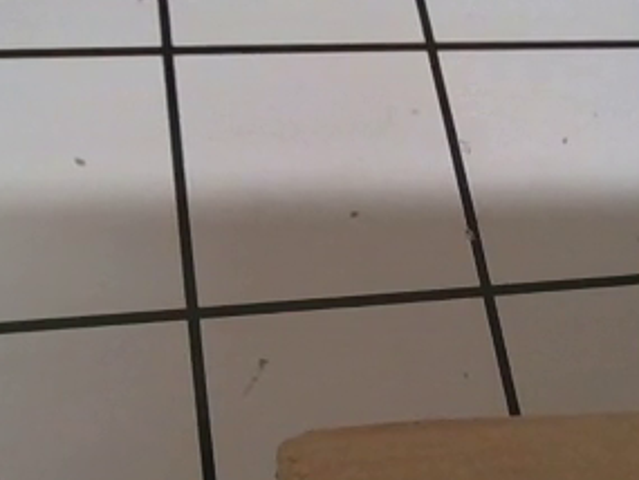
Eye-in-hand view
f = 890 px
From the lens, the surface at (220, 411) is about 0.27 m away.
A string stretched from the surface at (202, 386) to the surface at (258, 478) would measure 0.03 m.
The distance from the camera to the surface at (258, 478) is 0.26 m.
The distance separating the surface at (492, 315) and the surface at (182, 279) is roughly 0.10 m.
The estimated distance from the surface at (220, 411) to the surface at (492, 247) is 0.11 m.
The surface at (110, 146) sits 0.30 m from the camera.
